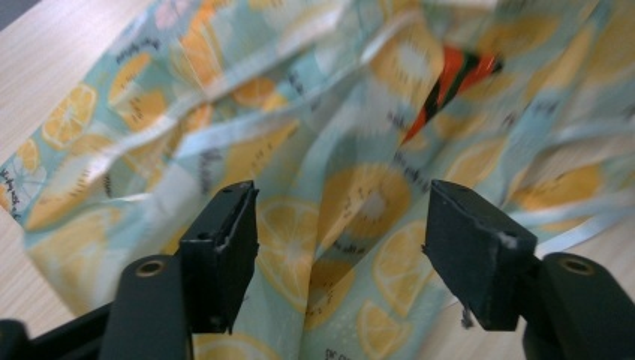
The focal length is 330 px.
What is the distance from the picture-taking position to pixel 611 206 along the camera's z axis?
0.151 metres

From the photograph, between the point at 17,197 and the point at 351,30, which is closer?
the point at 351,30

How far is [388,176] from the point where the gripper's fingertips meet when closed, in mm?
62

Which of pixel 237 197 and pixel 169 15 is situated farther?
pixel 169 15

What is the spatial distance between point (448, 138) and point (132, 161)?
194 mm

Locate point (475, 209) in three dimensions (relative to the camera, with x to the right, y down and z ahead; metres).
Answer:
(0.039, 0.007, 0.080)

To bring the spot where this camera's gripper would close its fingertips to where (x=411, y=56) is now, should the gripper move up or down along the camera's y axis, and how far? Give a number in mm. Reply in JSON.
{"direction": "up", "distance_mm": 72}

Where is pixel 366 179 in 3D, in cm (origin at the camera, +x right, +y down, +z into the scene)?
(2.5, -0.1, 16.6)

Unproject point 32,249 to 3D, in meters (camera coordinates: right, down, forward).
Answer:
(-0.181, 0.044, 0.205)

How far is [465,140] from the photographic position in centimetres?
17.6

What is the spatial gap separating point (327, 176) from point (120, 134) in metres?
0.154

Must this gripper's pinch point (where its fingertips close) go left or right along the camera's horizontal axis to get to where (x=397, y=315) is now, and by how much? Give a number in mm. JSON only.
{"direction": "right", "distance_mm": 28}

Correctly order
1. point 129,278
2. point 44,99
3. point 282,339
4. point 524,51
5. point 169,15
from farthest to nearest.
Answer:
point 44,99 → point 169,15 → point 524,51 → point 282,339 → point 129,278

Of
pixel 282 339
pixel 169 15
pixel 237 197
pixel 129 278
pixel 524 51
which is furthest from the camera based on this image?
pixel 169 15

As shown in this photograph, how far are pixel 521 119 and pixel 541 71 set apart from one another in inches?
1.23

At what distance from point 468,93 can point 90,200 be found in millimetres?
240

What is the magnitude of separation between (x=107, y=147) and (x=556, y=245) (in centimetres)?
26.9

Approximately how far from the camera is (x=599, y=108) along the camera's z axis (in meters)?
0.167

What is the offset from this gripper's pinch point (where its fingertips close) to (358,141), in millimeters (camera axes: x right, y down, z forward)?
(11, -27, 50)

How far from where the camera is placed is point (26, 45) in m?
0.315

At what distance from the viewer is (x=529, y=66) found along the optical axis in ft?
0.587

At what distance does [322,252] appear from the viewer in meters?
0.163

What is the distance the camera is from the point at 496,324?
0.071 meters

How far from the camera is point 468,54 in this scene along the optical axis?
176 mm

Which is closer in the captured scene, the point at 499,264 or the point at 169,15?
the point at 499,264

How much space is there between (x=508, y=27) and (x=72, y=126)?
0.959ft

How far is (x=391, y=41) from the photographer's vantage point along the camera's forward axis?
0.167 metres
